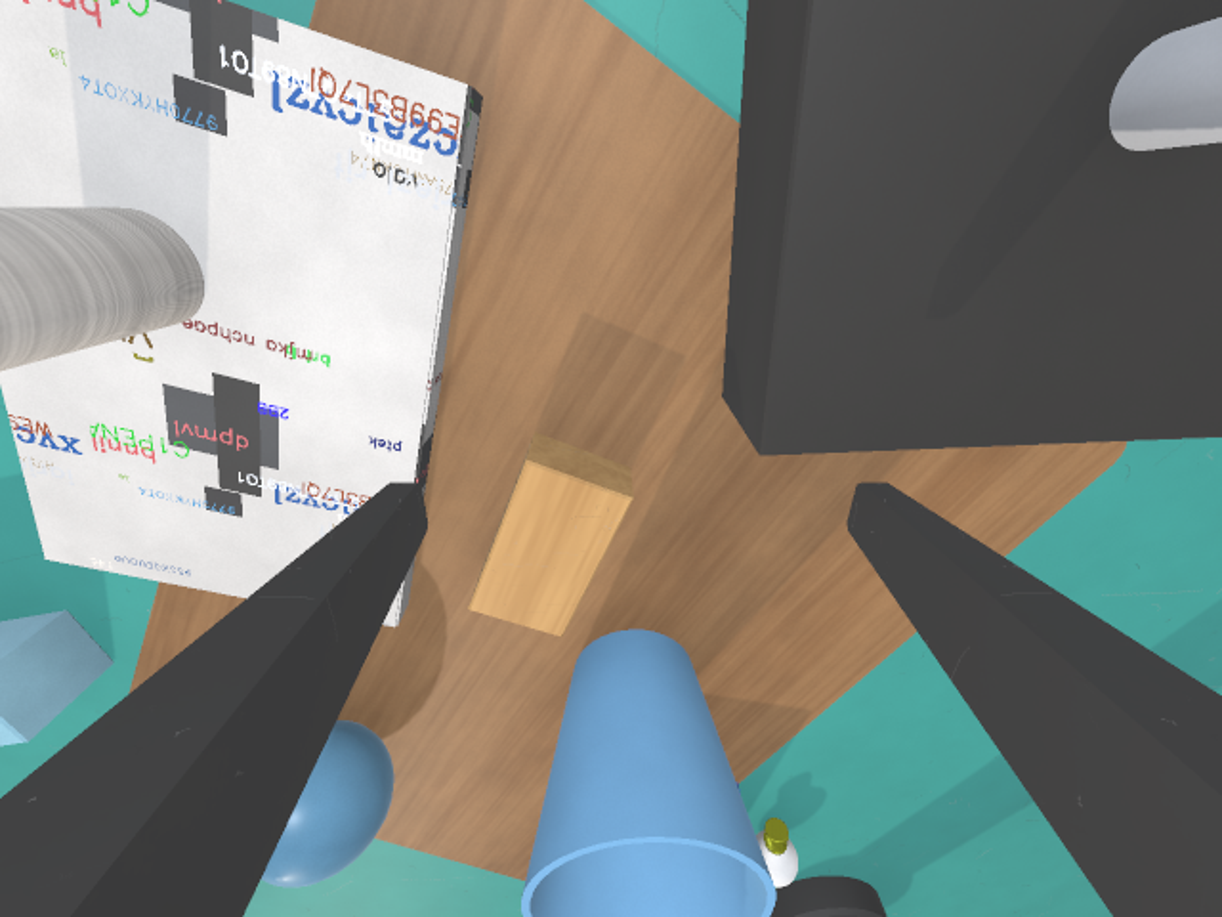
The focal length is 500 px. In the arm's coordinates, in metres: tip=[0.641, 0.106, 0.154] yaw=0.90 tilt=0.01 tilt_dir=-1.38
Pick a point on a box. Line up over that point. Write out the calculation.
Box: at (965, 232)
Going straight down, the gripper lands at: (626, 397)
Gap right in the picture ≈ 0.076 m
Gap up in the picture ≈ 0.060 m
Picture right, in the arm's axes = (cos(yaw), sin(yaw)) = (cos(0.90), sin(0.90)) = (0.622, 0.783)
Picture up, in the arm's axes = (-sin(yaw), cos(yaw)) = (-0.783, 0.622)
Move = gap right × picture right + gap up × picture up = 0.076 × (0.622, 0.783) + 0.060 × (-0.783, 0.622) = (0.000, 0.097) m
Target = tip + move = (0.641, 0.106) + (0.000, 0.097) = (0.641, 0.203) m
Length of the move = √(0.000² + 0.097²) = 0.097 m
Already lined up (within 0.02 m)? 0.097 ≥ 0.02, so no
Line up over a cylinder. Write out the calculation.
Cylinder: at (88, 279)
Going straight down, the gripper lands at: (626, 397)
Gap right in the picture ≈ -0.132 m
Gap up in the picture ≈ 0.047 m
Picture right, in the arm's axes = (cos(yaw), sin(yaw)) = (cos(0.90), sin(0.90)) = (0.622, 0.783)
Picture up, in the arm's axes = (-sin(yaw), cos(yaw)) = (-0.783, 0.622)
Move = gap right × picture right + gap up × picture up = -0.132 × (0.622, 0.783) + 0.047 × (-0.783, 0.622) = (-0.119, -0.074) m
Target = tip + move = (0.641, 0.106) + (-0.119, -0.074) = (0.522, 0.032) m
Length of the move = √((-0.119)² + (-0.074)²) = 0.140 m
Already lined up (within 0.02 m)? 0.140 ≥ 0.02, so no
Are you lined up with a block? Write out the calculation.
Block: at (552, 535)
Going straight down, the gripper lands at: (626, 397)
Gap right in the picture ≈ -0.027 m
Gap up in the picture ≈ -0.045 m
Picture right, in the arm's axes = (cos(yaw), sin(yaw)) = (cos(0.90), sin(0.90)) = (0.622, 0.783)
Picture up, in the arm's axes = (-sin(yaw), cos(yaw)) = (-0.783, 0.622)
Move = gap right × picture right + gap up × picture up = -0.027 × (0.622, 0.783) + (-0.045) × (-0.783, 0.622) = (0.018, -0.049) m
Target = tip + move = (0.641, 0.106) + (0.018, -0.049) = (0.659, 0.057) m
Length of the move = √(0.018² + (-0.049)²) = 0.052 m
Lined up (within 0.02 m)? 0.052 ≥ 0.02, so no
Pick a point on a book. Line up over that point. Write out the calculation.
Book: at (289, 262)
Going straight down, the gripper lands at: (626, 397)
Gap right in the picture ≈ -0.105 m
Gap up in the picture ≈ 0.049 m
Picture right, in the arm's axes = (cos(yaw), sin(yaw)) = (cos(0.90), sin(0.90)) = (0.622, 0.783)
Picture up, in the arm's axes = (-sin(yaw), cos(yaw)) = (-0.783, 0.622)
Move = gap right × picture right + gap up × picture up = -0.105 × (0.622, 0.783) + 0.049 × (-0.783, 0.622) = (-0.104, -0.052) m
Target = tip + move = (0.641, 0.106) + (-0.104, -0.052) = (0.537, 0.054) m
Length of the move = √((-0.104)² + (-0.052)²) = 0.116 m
Already lined up (within 0.02 m)? 0.116 ≥ 0.02, so no
